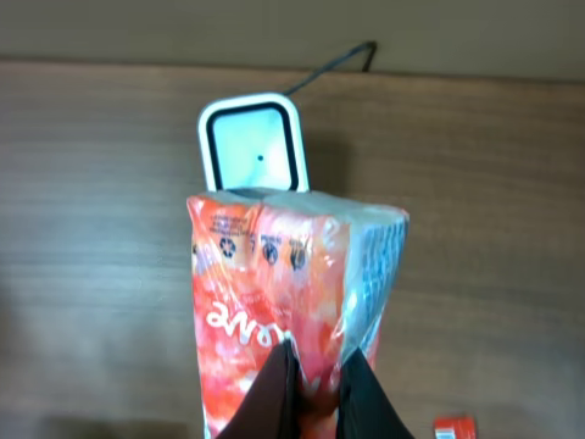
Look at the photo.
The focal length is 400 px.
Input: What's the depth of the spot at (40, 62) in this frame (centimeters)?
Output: 48.7
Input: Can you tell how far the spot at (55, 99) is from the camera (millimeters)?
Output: 474
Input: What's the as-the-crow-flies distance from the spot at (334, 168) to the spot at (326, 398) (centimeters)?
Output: 34.9
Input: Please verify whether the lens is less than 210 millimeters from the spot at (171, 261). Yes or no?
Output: no
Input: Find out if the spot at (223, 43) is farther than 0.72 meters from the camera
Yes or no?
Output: no
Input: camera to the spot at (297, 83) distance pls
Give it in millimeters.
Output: 443
